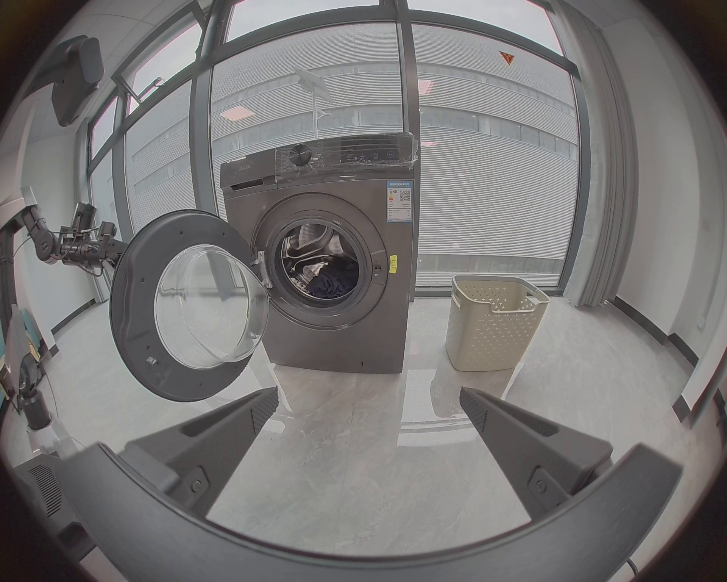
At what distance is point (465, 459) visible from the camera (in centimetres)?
43.5

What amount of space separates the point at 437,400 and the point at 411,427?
0.150 metres

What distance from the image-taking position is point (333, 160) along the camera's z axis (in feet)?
1.468

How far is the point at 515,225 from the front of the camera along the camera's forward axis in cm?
115.4

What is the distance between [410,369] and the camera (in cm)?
79.8

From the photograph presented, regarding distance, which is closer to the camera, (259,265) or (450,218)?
(259,265)

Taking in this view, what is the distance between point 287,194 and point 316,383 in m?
0.692

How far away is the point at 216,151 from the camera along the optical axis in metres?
1.059

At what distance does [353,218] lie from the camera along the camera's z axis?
525 mm

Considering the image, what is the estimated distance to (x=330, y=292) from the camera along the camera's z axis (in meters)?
0.699

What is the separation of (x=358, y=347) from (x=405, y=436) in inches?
13.68

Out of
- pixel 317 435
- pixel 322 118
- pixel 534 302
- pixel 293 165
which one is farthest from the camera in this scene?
pixel 322 118

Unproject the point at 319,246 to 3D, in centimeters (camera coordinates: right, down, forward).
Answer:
(-14.1, -13.9, 60.2)

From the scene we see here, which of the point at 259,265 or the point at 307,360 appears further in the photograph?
the point at 307,360

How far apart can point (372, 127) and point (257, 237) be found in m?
1.008

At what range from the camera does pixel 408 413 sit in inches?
23.99

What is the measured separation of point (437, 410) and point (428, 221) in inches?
41.48

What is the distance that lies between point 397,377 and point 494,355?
1.349ft

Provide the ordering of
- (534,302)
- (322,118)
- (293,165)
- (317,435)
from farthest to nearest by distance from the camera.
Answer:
(322,118)
(534,302)
(317,435)
(293,165)

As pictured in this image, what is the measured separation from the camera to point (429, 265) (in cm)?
133.0

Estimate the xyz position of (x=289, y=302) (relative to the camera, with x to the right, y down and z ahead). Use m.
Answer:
(-0.261, 0.044, 0.667)

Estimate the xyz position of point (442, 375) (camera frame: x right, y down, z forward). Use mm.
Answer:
(327, 354, 749)

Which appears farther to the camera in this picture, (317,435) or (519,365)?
(519,365)
